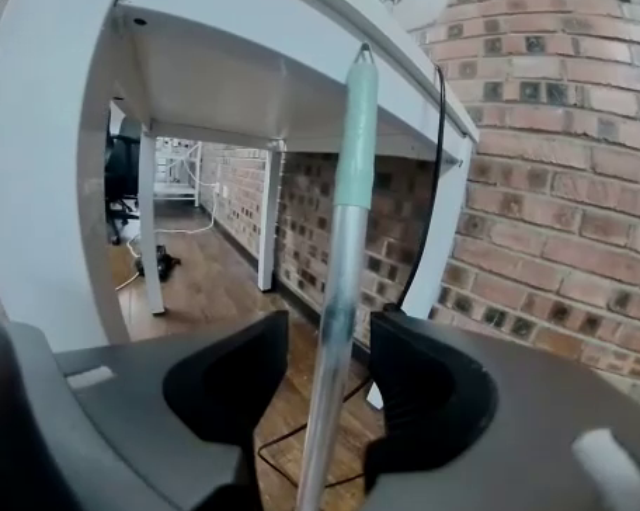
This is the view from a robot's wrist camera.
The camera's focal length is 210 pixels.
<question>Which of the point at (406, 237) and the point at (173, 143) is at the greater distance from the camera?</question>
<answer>the point at (173, 143)</answer>
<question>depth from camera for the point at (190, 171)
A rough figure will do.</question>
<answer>2.43 m</answer>
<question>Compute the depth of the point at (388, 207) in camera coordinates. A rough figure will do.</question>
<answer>0.54 m</answer>
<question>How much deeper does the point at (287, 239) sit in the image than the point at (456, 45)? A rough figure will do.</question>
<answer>0.66 m</answer>
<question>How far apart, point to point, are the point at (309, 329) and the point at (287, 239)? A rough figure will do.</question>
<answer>0.39 m</answer>
